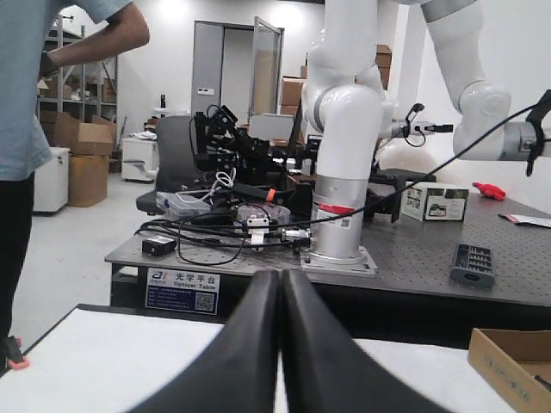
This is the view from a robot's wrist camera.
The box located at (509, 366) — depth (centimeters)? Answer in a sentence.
From the look of it, the box located at (509, 366) is 49.7 centimeters from the camera.
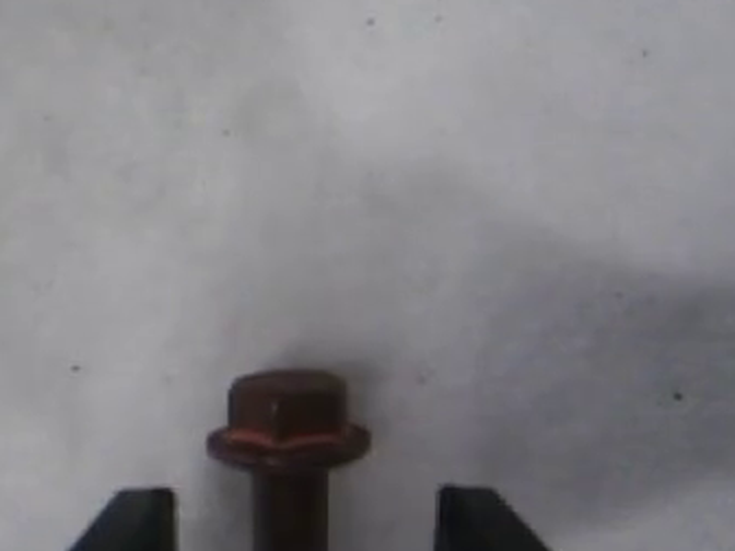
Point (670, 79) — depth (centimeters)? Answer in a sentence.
From the look of it, point (670, 79) is 14.1 centimeters from the camera.
